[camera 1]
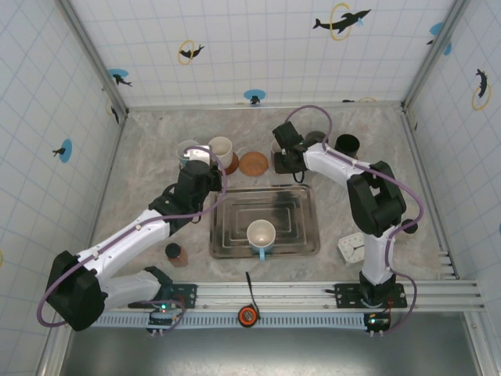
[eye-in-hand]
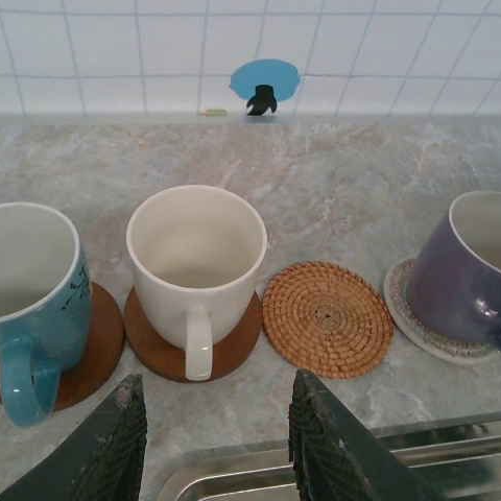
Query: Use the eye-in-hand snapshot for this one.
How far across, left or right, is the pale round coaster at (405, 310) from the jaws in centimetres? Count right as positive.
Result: 15.8
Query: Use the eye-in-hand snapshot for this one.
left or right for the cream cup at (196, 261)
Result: left
